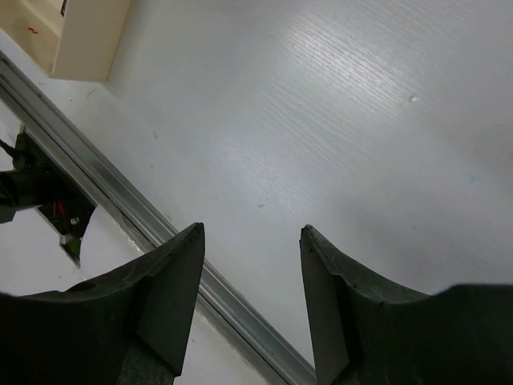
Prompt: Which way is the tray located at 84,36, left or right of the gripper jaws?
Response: left

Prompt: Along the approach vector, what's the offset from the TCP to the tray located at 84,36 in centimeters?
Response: 27.1

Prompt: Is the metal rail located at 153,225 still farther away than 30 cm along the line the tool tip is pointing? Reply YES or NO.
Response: NO

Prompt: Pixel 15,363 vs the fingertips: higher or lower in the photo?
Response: lower

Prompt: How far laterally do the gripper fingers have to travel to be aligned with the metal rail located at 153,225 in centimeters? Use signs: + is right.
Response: -14.4

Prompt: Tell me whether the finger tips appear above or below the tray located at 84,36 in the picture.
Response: below

